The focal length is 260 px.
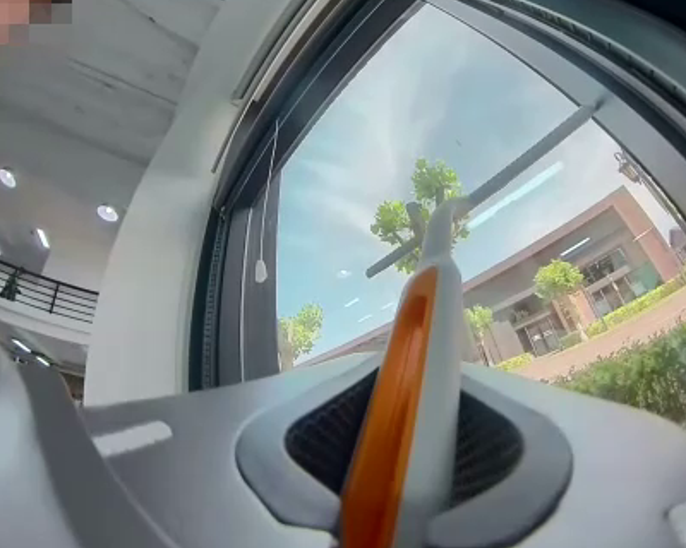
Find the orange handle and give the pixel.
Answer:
[398,447]

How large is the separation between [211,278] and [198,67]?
45.87 inches

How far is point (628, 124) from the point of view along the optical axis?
0.242 ft

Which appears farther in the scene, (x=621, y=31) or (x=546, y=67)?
(x=546, y=67)

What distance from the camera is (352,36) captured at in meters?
0.37

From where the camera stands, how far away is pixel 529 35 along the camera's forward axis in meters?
0.11

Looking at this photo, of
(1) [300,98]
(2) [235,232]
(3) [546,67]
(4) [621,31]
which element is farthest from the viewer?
(2) [235,232]

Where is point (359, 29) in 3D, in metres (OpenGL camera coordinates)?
(0.002, 0.449, -0.360)

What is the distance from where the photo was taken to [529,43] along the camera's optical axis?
4.73 inches

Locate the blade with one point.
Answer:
(517,166)

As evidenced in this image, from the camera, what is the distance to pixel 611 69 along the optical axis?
0.06 meters

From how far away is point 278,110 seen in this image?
0.53 metres

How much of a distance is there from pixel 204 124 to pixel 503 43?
3.803 ft

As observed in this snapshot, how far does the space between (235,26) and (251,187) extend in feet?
2.94

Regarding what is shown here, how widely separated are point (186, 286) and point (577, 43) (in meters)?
0.88

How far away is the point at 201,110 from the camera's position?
97.9 cm

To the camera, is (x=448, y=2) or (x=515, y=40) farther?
(x=448, y=2)

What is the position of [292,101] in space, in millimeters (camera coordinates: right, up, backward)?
(-128, 363, -499)

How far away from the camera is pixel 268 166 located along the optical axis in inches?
26.26
